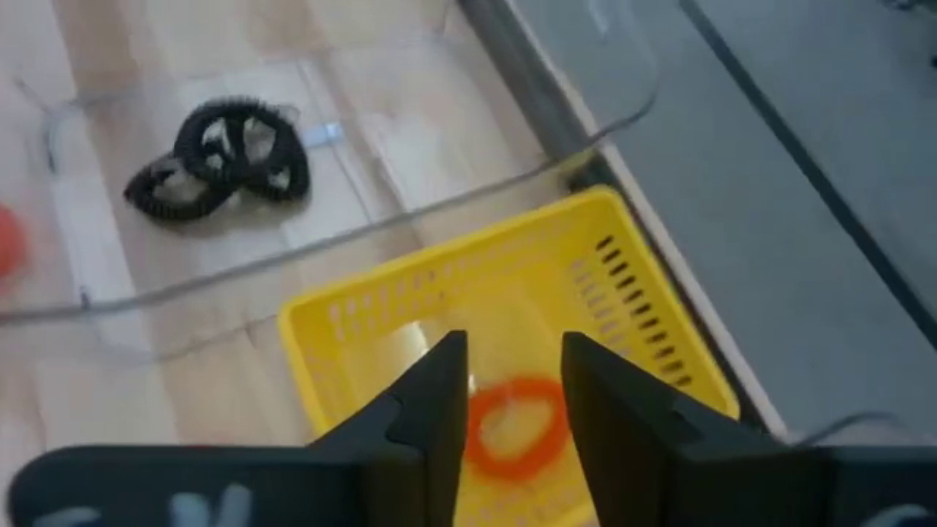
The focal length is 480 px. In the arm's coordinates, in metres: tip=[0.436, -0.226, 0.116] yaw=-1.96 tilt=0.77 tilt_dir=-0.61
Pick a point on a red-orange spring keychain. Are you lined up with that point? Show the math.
Red-orange spring keychain: at (511, 419)
Going straight down, the gripper lands at: (436, 403)
Error right in the image ≈ 0.034 m
Error up in the image ≈ -0.007 m
Image right, in the arm's axes = (cos(yaw), sin(yaw)) = (cos(-1.96), sin(-1.96)) = (-0.379, -0.925)
Image up, in the arm's axes = (-sin(yaw), cos(yaw)) = (0.925, -0.379)
Move = error right * image right + error up * image up = 0.034 * (-0.379, -0.925) + (-0.007) * (0.925, -0.379) = (-0.019, -0.029) m
Target = tip + move = (0.436, -0.226) + (-0.019, -0.029) = (0.417, -0.255) m
Distance to move = sqrt((-0.019)^2 + (-0.029)^2) = 0.035 m
Lined up (within 0.02 m)? 0.035 >= 0.02, so no
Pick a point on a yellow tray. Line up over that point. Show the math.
Yellow tray: at (643, 337)
Going straight down, the gripper lands at: (436, 403)
Error right in the image ≈ 0.090 m
Error up in the image ≈ 0.028 m
Image right, in the arm's axes = (cos(yaw), sin(yaw)) = (cos(-1.96), sin(-1.96)) = (-0.379, -0.925)
Image up, in the arm's axes = (-sin(yaw), cos(yaw)) = (0.925, -0.379)
Move = error right * image right + error up * image up = 0.090 * (-0.379, -0.925) + 0.028 * (0.925, -0.379) = (-0.008, -0.094) m
Target = tip + move = (0.436, -0.226) + (-0.008, -0.094) = (0.428, -0.320) m
Distance to move = sqrt((-0.008)^2 + (-0.094)^2) = 0.094 m
Lined up to begin with (within 0.02 m)? 0.094 >= 0.02, so no
